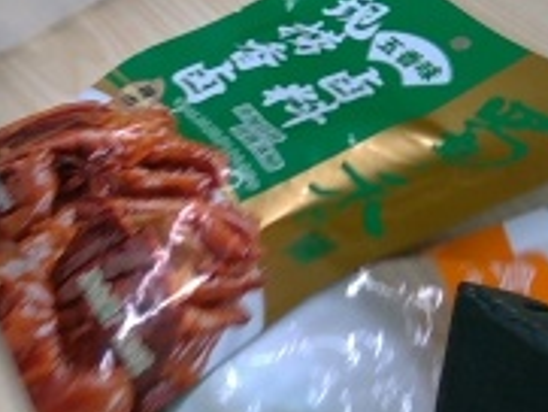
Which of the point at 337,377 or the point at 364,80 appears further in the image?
the point at 364,80

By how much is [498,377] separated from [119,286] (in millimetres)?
147

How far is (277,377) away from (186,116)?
123 mm

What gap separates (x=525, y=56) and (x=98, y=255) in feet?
0.60

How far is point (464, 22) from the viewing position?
0.30 metres

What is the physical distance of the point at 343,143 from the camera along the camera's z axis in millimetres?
257

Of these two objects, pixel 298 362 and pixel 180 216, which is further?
pixel 180 216

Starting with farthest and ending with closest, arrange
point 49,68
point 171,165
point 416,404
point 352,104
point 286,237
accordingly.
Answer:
point 49,68, point 352,104, point 171,165, point 286,237, point 416,404

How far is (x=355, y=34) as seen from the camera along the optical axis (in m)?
0.30

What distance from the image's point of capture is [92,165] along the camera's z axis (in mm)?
251

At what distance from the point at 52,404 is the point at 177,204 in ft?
0.27

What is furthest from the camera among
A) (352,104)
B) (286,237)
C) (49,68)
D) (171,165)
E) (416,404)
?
(49,68)

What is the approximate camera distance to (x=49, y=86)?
293mm

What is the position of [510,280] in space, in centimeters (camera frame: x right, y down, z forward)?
(6.8, 2.3, 21.4)

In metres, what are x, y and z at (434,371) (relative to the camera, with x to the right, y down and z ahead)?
(0.044, 0.048, 0.199)

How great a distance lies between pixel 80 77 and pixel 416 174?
0.504 feet

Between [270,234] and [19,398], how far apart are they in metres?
0.10

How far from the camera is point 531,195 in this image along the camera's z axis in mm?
271

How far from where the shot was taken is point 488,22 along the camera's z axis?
325 mm

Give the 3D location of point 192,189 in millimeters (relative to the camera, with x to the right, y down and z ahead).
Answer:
(-30, -6, 240)

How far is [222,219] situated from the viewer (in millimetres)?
234

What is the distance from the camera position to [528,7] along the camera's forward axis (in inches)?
13.03

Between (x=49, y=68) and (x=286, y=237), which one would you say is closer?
(x=286, y=237)
